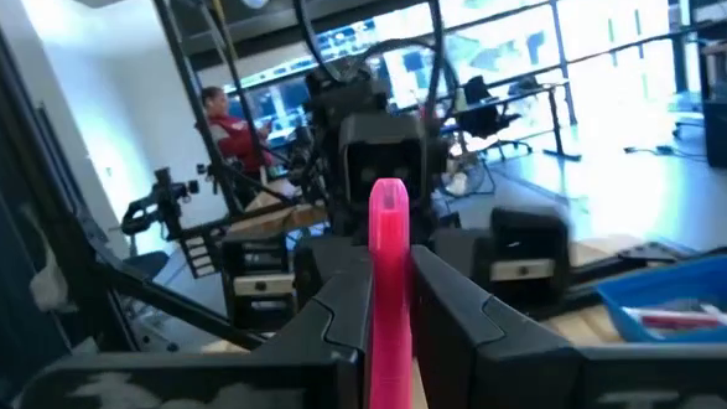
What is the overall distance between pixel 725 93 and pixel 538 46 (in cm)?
174.1

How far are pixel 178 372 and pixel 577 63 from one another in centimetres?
489.9

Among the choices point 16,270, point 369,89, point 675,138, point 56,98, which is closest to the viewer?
point 369,89

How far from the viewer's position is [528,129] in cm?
428.6

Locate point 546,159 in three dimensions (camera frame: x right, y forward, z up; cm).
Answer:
(191.7, 423.2, 47.4)

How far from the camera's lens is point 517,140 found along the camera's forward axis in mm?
4338

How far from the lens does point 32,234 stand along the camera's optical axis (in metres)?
2.583

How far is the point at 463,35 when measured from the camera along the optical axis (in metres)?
4.158

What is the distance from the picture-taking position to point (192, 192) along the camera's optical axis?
185.2 centimetres

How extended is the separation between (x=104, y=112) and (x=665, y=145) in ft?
16.059

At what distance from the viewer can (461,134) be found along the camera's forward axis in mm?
4092

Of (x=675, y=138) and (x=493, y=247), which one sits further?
(x=675, y=138)

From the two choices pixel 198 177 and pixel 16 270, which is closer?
pixel 198 177

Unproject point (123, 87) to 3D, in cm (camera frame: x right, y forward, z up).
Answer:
(-221.0, 364.1, 107.6)

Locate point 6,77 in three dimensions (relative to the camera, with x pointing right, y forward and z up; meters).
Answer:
(-0.387, 0.426, 0.138)

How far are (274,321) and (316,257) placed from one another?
0.058m

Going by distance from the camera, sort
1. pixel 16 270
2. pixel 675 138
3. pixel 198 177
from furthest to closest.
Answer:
pixel 675 138 > pixel 16 270 > pixel 198 177

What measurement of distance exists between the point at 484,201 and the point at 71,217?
335.5 centimetres

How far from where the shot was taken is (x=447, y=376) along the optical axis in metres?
0.075

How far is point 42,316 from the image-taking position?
2.575 m

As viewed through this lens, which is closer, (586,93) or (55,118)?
(55,118)

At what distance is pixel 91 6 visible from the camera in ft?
11.782

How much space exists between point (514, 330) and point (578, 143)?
4723 mm
